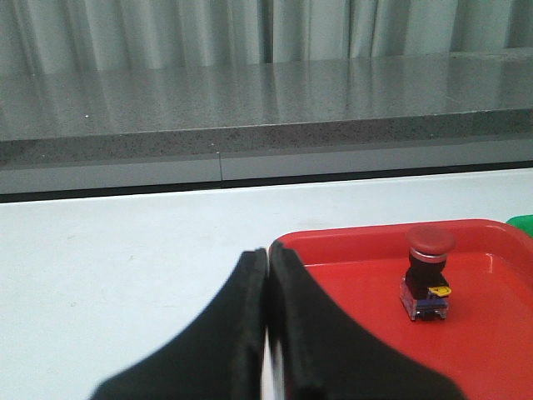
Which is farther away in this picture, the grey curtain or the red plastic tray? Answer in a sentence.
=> Seen from the camera, of the grey curtain and the red plastic tray the further one is the grey curtain.
